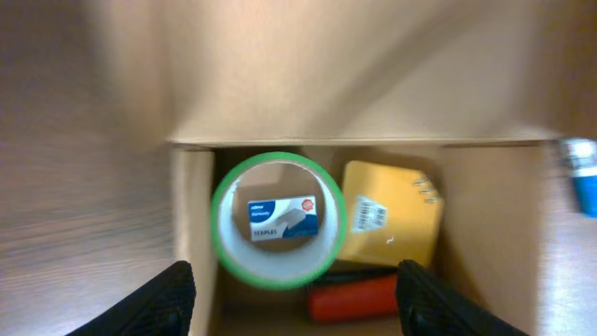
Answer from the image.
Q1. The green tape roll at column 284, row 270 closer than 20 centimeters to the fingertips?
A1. Yes.

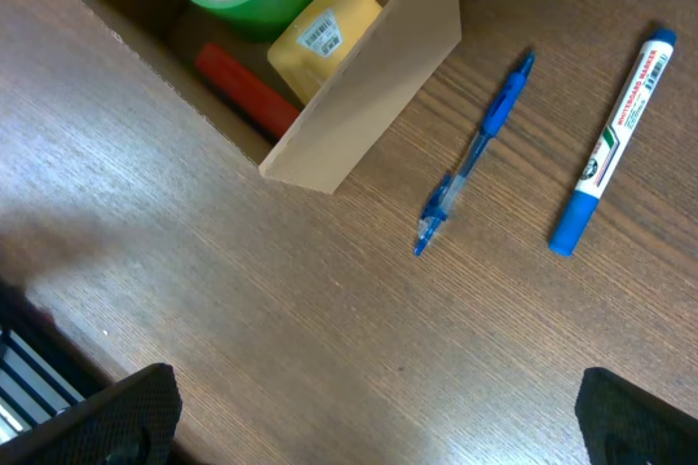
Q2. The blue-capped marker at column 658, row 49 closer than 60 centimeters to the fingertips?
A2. Yes.

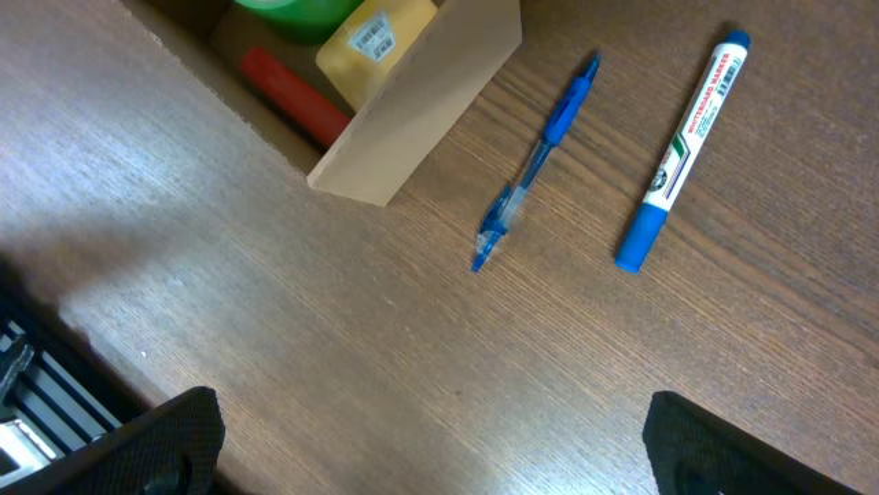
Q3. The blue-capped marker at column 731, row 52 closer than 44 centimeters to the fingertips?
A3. Yes.

